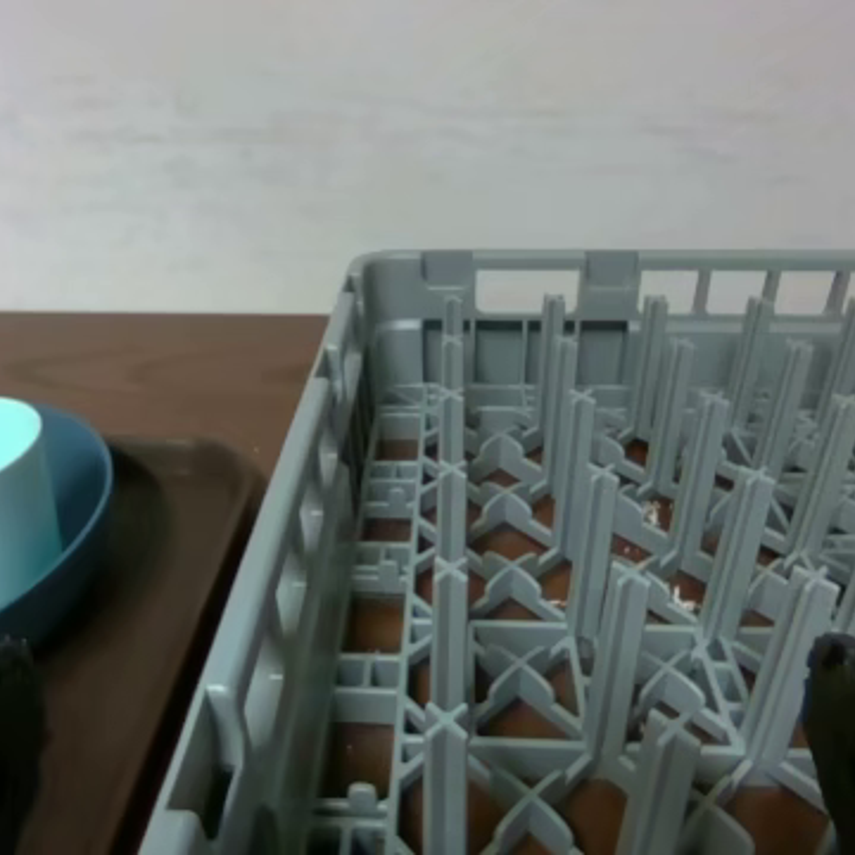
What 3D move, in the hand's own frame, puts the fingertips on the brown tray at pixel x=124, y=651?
left 120 mm / down 151 mm / forward 183 mm

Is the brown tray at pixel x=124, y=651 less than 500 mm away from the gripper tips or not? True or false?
true

